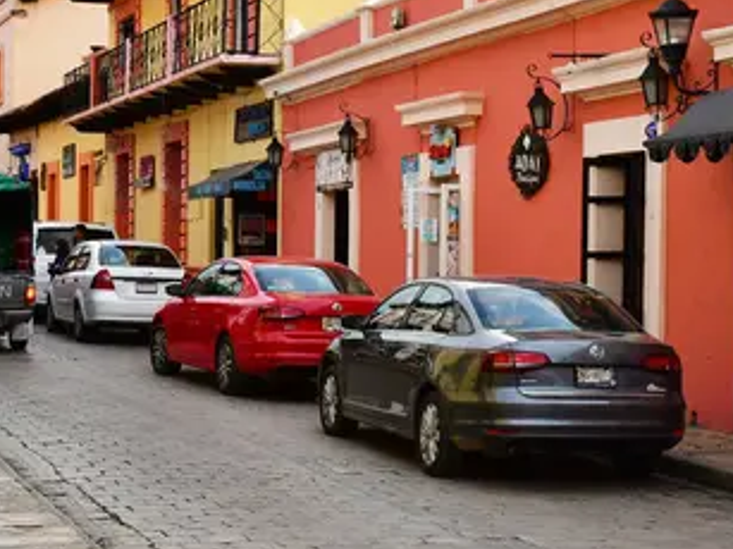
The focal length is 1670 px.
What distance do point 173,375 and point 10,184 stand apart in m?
7.65

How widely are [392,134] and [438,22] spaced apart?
250 cm

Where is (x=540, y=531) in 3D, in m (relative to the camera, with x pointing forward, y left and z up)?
(9.94, -1.04, -1.53)

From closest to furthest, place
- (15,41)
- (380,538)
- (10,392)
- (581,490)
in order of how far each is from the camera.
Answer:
(380,538) → (581,490) → (10,392) → (15,41)

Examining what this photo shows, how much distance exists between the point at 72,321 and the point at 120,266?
1686 millimetres

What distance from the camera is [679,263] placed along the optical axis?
1540cm

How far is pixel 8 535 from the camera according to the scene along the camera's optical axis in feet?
29.9

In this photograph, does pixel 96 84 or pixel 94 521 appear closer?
pixel 94 521

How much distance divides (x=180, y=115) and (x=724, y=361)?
838 inches

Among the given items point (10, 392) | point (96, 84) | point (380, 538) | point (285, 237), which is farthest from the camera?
point (96, 84)

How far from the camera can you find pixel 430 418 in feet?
40.3

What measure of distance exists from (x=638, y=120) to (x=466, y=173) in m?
4.44

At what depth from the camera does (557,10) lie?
689 inches

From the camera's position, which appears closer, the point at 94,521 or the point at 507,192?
the point at 94,521

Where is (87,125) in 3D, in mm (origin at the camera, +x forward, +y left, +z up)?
(39307, 6544, 3496)

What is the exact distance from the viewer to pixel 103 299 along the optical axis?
2518cm

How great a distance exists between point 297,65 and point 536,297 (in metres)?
14.9

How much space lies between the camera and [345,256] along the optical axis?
82.8 ft

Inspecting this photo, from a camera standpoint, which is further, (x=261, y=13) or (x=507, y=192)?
(x=261, y=13)

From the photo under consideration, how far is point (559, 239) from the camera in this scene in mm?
17868

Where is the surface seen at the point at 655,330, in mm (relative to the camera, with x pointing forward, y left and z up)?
(15713, -2724, -529)

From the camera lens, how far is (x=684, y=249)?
1531 cm

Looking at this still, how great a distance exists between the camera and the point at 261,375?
17.7m
